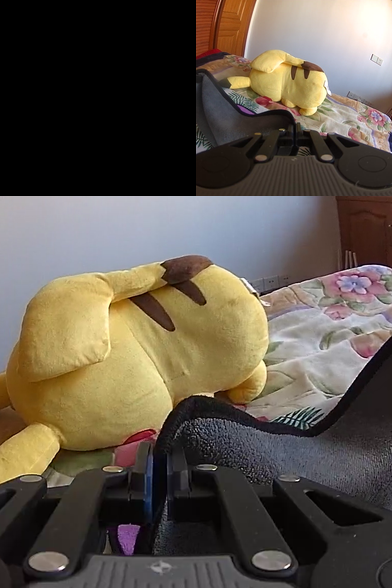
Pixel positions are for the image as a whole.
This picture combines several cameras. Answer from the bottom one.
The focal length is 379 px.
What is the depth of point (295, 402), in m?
0.515
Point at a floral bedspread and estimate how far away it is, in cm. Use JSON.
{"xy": [327, 327], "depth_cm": 71.8}
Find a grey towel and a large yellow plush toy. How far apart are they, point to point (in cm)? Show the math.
Grey towel: at (363, 433), depth ≈ 20.9 cm
Large yellow plush toy: at (139, 362), depth ≈ 48.1 cm
Gap in the image plane ≈ 16.1 cm
Depth gap = 48.1 - 20.9 = 27.2 cm
Straight-line distance = sqrt(gap in the image plane^2 + depth gap^2) = sqrt(16.1^2 + 27.2^2) = 31.6 cm
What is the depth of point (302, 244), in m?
1.648
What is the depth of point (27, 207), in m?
1.268
